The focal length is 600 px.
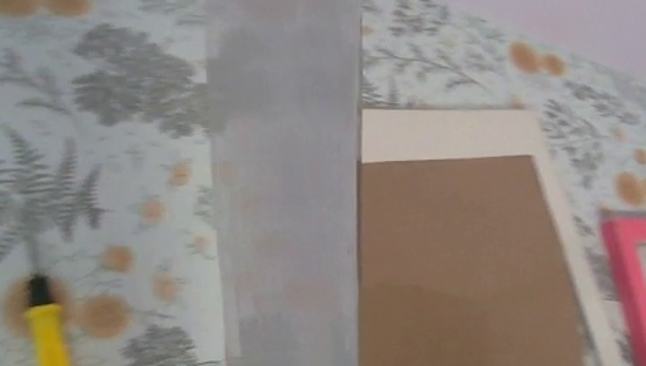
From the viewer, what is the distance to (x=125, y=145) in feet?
1.445

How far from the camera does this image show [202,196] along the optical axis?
44.6cm

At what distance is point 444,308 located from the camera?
477 mm

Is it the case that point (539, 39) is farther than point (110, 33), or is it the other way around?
point (539, 39)

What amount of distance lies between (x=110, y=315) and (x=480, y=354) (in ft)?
0.928

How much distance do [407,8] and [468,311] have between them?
1.013 ft

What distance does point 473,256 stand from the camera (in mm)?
508

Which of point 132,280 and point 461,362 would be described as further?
point 461,362

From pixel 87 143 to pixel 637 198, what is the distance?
1.772 feet

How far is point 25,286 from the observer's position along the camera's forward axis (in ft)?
1.243

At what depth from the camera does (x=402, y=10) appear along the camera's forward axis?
0.602 meters

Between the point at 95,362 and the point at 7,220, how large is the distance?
0.358 ft

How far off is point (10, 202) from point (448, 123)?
0.371 m

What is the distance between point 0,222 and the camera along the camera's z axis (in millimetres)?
389

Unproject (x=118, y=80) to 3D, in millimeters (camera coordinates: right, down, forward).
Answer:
(-155, -78, 459)

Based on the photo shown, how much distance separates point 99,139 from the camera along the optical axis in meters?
0.435

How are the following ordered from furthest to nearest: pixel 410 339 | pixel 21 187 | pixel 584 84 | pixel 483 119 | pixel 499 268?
pixel 584 84
pixel 483 119
pixel 499 268
pixel 410 339
pixel 21 187

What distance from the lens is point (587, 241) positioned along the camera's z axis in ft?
1.873

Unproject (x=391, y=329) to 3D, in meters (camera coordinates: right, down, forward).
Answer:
(0.053, 0.112, 0.454)

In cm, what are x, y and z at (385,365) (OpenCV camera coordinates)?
(4.7, 13.6, 44.1)

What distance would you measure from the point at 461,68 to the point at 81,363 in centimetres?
43.5

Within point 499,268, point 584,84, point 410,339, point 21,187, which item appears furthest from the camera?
point 584,84

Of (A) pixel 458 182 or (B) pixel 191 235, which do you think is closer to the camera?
(B) pixel 191 235
